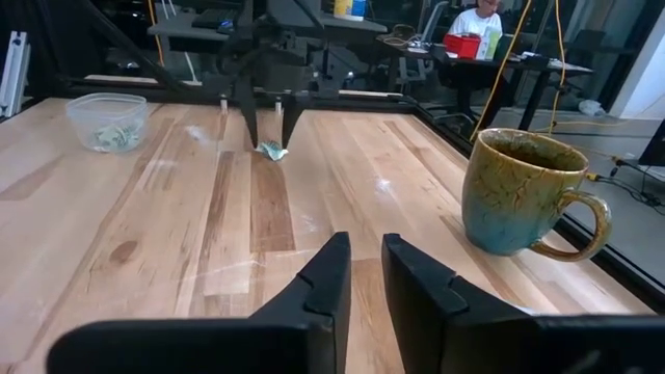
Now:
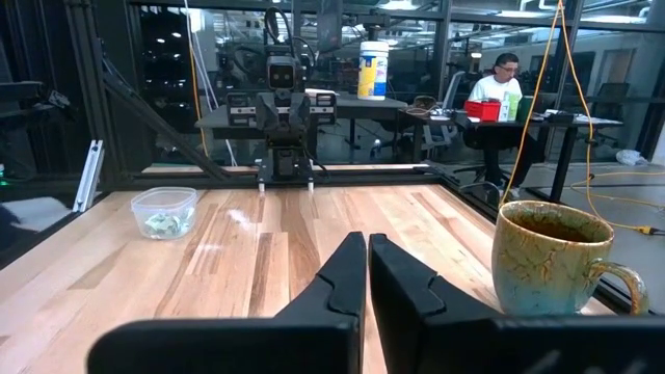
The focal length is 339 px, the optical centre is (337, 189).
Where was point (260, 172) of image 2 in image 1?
[222, 88]
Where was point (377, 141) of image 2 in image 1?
[350, 73]
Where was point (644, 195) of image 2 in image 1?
[597, 145]
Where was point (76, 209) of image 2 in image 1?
[1, 113]
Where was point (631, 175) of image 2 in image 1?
[588, 124]
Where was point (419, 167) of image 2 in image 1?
[393, 96]
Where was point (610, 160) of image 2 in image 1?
[573, 109]
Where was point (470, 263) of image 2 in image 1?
[439, 192]
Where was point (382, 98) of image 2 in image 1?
[360, 18]
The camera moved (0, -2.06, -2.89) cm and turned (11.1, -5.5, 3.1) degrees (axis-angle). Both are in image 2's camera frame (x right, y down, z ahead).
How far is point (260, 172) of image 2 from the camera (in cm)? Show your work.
In image 1: (222, 88)
Lens distortion: small
Without the rotation = (222, 88) rotated by (-11.1, 5.5, -3.1) degrees = (257, 163)
Disparity in y = 163 - 172 = -9 px, too small to triangulate
Depth by eye ≈ 75.0 cm
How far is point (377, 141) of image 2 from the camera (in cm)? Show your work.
In image 1: (350, 73)
Lens distortion: small
Without the rotation = (350, 73) rotated by (-11.1, 5.5, -3.1) degrees = (377, 141)
Disparity in x = 377 - 377 = 0 px, too small to triangulate
Depth by eye ≈ 341.8 cm
